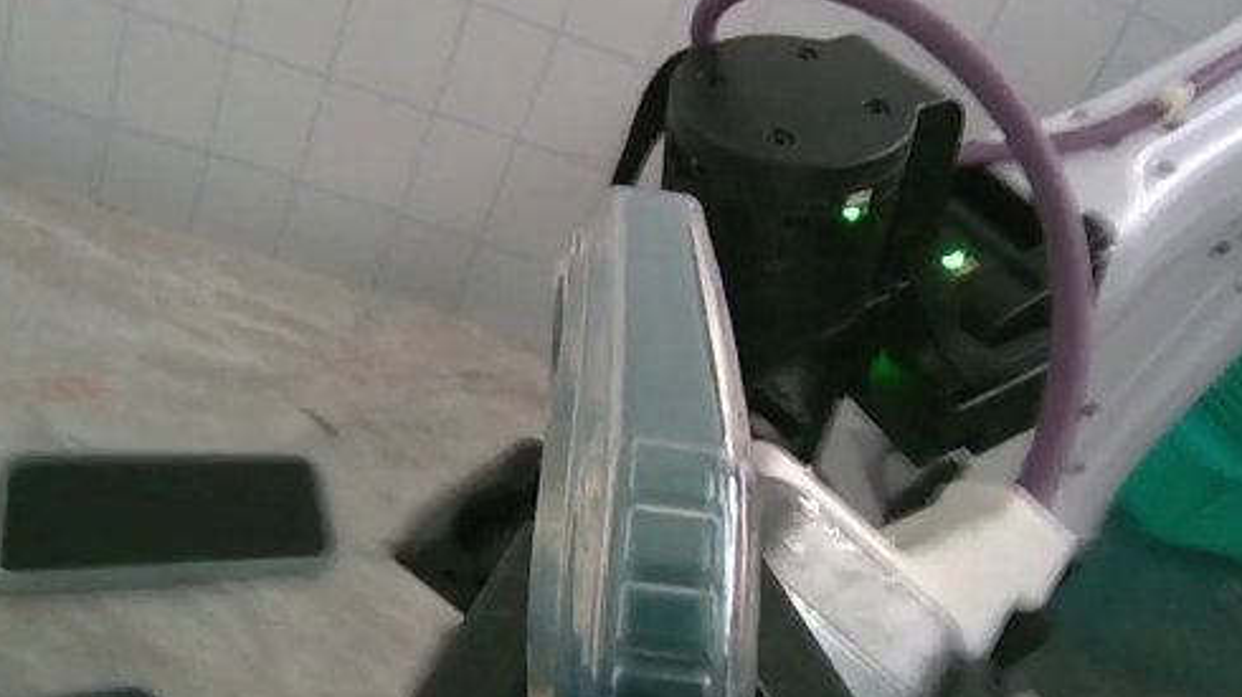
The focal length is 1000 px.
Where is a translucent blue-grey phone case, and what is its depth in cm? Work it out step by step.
Position in the image: (640, 503)
Edge pixels: (538, 508), (754, 508)
Apparent size = 754 - 538 = 216 px
Physical size ~ 1.6 cm
Depth = focal length * physical size / apparent size = 1000 * 1.6 / 216 = 7.4 cm
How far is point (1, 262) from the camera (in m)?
0.58
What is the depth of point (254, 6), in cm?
68.0
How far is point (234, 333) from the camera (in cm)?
60.8
